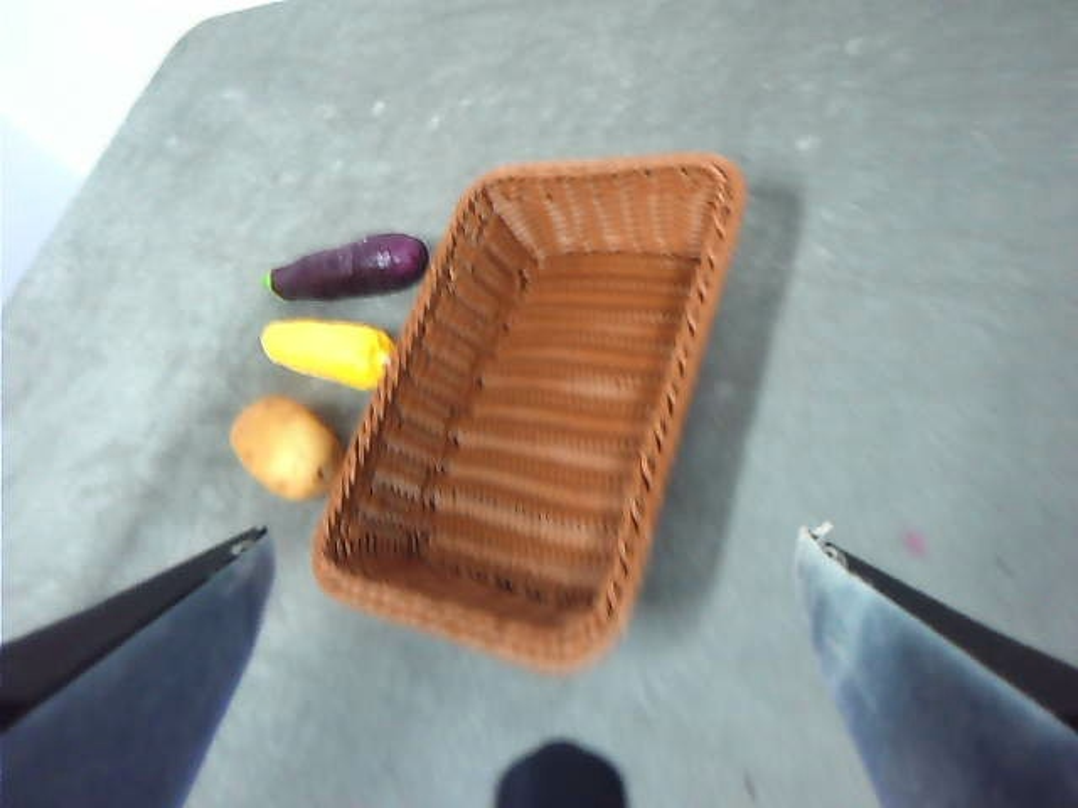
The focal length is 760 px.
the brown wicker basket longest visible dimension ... 275 millimetres
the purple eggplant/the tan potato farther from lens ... the purple eggplant
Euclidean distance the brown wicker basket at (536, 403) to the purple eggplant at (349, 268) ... 199 millimetres
